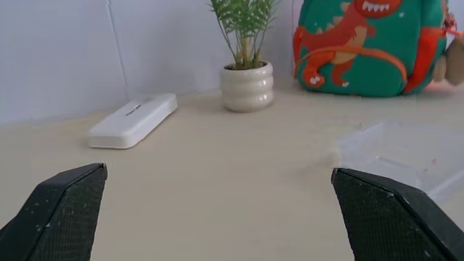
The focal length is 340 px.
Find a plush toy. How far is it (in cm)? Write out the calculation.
Position in the image: (452, 67)
Opposite edges: (452, 41), (452, 85)
Span in the image = 85 - 41 = 44 px
Physical span ≈ 7.1 cm
Depth = focal length * physical span / span in the image = 340 * 7.1 / 44 = 54.9 cm
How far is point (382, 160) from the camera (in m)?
0.389
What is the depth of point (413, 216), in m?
0.068
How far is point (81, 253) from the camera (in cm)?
8.2
